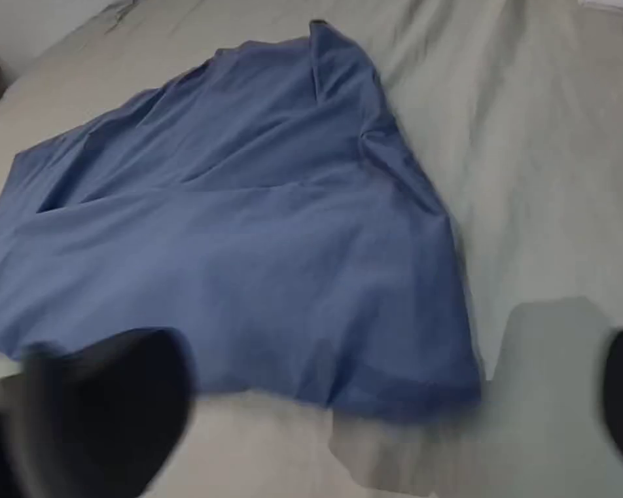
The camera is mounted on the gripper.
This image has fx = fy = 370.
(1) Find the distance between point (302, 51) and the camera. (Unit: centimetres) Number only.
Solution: 31.8
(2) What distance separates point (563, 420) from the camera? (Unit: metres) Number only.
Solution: 0.134
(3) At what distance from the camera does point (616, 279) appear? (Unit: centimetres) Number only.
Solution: 14.7
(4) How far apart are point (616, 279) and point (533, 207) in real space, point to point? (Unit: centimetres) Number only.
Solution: 6.3
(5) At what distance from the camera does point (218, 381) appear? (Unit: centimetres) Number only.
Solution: 20.6
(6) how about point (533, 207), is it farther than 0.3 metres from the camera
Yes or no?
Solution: No
